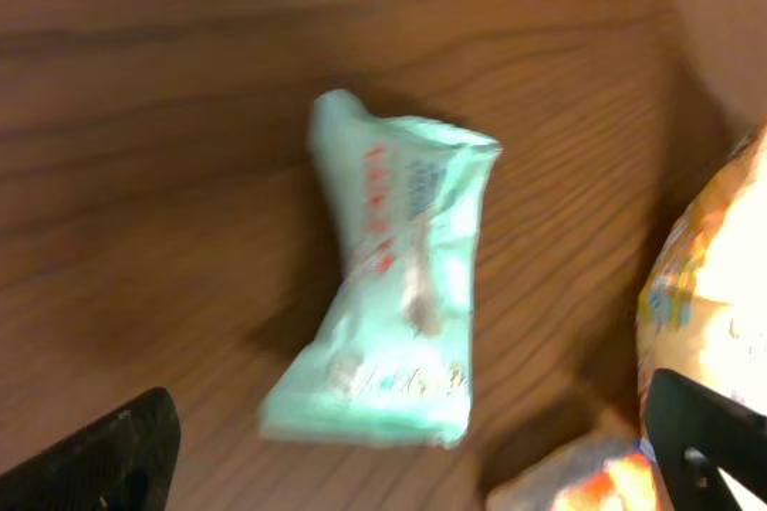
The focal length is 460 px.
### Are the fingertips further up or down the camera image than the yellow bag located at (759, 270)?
Down.

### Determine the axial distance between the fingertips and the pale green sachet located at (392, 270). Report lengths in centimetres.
Approximately 6.0 centimetres.

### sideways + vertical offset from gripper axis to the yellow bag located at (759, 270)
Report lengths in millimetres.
184 millimetres right; 34 millimetres down.

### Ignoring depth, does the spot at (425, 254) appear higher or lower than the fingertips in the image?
Higher.

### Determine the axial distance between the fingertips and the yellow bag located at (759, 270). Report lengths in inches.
Approximately 5.5 inches.

